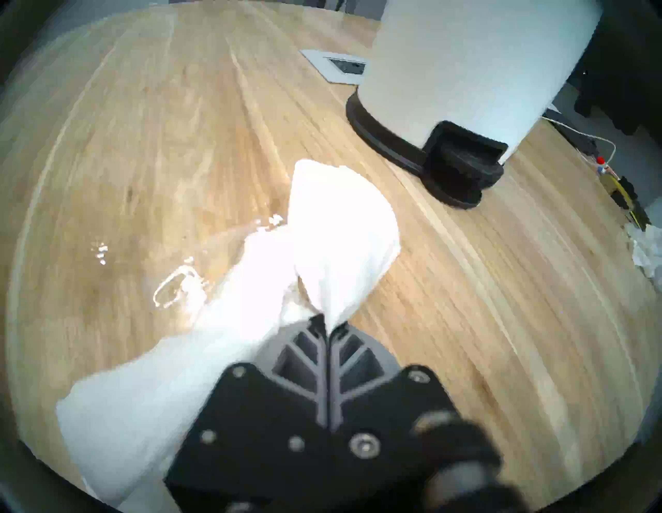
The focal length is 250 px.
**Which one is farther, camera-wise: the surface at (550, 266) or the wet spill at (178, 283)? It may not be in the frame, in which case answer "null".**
The surface at (550, 266) is further.

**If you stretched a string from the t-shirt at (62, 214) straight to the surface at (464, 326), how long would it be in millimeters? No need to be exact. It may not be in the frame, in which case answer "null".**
null

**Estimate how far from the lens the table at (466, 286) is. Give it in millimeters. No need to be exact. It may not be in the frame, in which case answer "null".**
About 158 millimeters.

